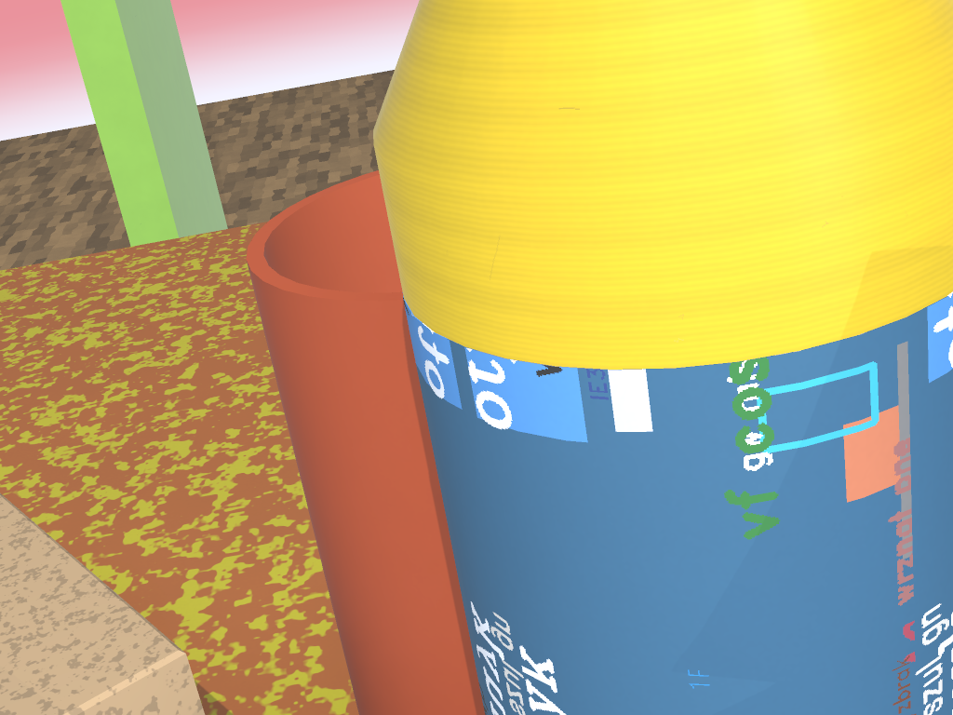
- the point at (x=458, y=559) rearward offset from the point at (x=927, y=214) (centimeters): 3.9
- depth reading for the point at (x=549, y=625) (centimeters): 14.8
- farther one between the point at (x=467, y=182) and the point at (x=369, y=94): point at (x=369, y=94)
